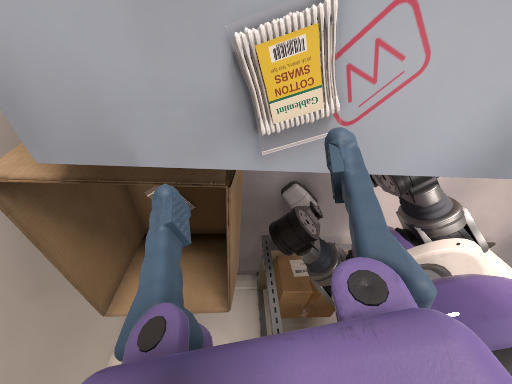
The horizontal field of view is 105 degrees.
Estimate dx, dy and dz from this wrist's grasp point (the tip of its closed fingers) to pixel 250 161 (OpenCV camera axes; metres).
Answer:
(-0.002, -0.020, 0.069)

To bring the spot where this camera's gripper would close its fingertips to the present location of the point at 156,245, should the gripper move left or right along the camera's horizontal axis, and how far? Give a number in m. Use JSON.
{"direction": "left", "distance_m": 0.045}

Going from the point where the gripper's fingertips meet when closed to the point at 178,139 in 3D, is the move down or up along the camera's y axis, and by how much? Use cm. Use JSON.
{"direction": "up", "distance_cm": 3.8}

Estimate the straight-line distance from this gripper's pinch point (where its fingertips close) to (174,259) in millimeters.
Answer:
69

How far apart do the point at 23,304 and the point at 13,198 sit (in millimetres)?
565

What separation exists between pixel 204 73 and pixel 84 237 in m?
0.404

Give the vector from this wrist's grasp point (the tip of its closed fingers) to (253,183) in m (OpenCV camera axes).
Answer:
(-0.008, -0.027, 0.758)

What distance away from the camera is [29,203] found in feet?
0.898

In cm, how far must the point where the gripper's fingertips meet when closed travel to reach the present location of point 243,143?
6.7

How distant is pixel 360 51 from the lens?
0.152 meters

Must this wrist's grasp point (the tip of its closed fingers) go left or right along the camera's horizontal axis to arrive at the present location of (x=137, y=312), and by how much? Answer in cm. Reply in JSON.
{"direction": "left", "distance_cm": 3.8}

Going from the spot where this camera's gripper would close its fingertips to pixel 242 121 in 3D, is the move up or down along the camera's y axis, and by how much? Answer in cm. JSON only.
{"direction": "up", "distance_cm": 5.2}

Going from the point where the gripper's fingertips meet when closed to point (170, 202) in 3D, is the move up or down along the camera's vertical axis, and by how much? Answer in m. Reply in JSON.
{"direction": "down", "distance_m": 0.018}

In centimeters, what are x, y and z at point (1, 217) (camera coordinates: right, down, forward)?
(-65.5, 6.6, 50.6)

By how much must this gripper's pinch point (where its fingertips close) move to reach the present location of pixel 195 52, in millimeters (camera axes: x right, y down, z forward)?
(-41, -92, 11)

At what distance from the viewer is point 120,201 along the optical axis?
49.0cm

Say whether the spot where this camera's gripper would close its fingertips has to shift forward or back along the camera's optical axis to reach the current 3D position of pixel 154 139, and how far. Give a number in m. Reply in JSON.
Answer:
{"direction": "forward", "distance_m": 0.049}

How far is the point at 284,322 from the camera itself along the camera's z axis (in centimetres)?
115.2

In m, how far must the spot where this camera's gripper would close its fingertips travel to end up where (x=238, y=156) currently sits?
0.071

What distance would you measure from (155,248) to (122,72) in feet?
0.465
